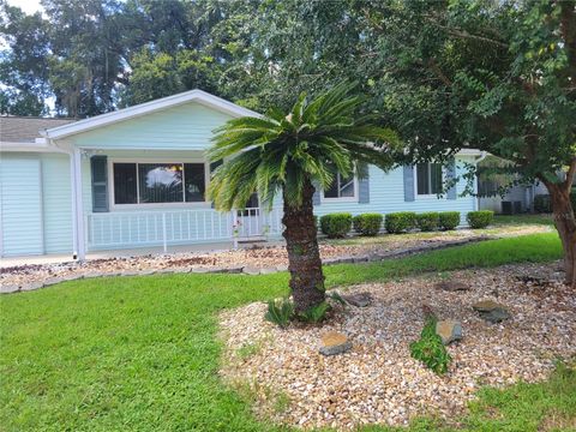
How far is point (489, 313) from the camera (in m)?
4.344
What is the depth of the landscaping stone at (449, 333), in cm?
382.4
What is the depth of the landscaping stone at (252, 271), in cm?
694.9
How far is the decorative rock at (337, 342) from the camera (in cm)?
369.1
